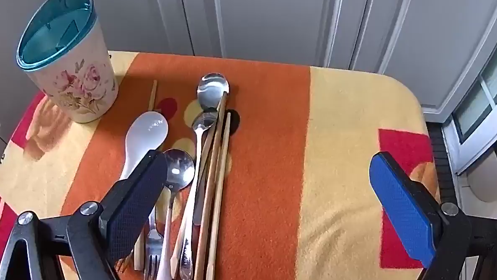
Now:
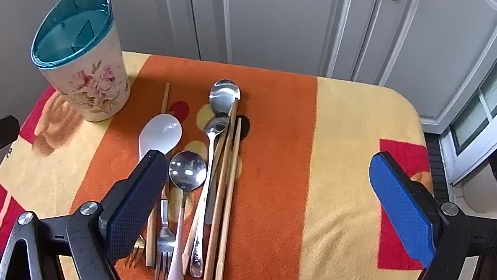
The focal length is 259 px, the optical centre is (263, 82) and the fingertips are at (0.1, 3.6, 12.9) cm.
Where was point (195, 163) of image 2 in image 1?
[182, 161]
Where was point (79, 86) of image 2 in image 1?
[63, 87]
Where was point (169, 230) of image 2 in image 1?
[157, 232]
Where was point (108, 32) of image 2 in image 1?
[90, 30]
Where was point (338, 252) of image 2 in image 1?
[338, 253]
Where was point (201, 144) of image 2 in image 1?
[189, 142]
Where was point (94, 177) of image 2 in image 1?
[83, 178]
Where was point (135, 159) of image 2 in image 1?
[122, 158]
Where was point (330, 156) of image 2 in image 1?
[326, 149]
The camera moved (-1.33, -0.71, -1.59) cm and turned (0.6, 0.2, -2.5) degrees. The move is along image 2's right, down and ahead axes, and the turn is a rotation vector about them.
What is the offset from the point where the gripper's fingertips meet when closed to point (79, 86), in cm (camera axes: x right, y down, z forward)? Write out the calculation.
Same point in image 1: (63, 87)
Lens distortion: too large to triangulate
Depth by eye ~ 24.0 cm
Right of the camera ~ -21.0 cm
Down from the camera ~ 0.5 cm
Offset = (right, down, depth) - fingertips = (-21.0, 0.5, 24.0) - (0.1, 3.6, 12.9) = (-21.1, -3.1, 11.1) cm
Would the fingertips close on that exact spot? no
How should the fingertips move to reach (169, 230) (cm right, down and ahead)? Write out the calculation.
Same point in image 1: (157, 232)
Lens distortion: too large to triangulate
Depth by eye ~ 21.1 cm
Right of the camera ~ -9.2 cm
Down from the camera ~ 14.5 cm
Offset = (right, down, depth) - fingertips = (-9.2, 14.5, 21.1) - (0.1, 3.6, 12.9) = (-9.3, 10.9, 8.2) cm
Would the fingertips close on that exact spot? no
